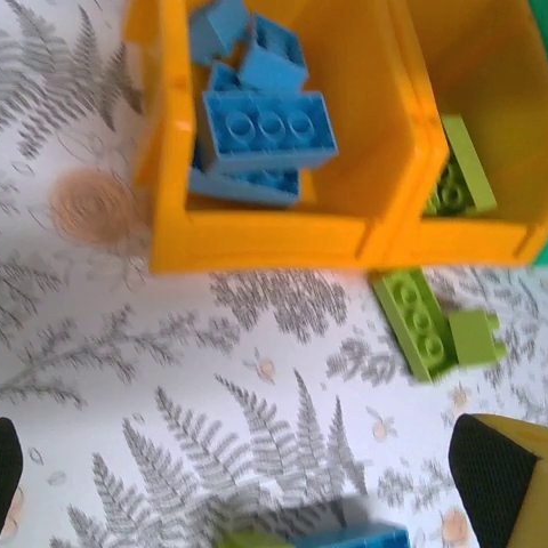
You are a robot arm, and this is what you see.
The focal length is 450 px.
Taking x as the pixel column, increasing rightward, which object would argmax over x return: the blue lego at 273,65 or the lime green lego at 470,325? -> the lime green lego
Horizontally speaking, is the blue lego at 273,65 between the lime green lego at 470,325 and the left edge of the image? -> yes
